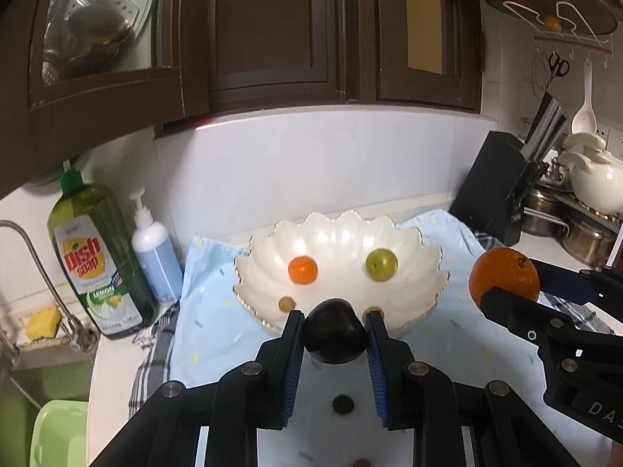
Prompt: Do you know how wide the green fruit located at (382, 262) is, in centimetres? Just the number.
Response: 4.8

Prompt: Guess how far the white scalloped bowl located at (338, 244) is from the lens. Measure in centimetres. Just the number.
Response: 46.4

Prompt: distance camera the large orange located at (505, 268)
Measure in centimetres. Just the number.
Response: 12.7

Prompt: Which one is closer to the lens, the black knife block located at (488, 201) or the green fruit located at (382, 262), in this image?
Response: green fruit

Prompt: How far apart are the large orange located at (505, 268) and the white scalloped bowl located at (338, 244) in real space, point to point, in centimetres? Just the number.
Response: 34.8

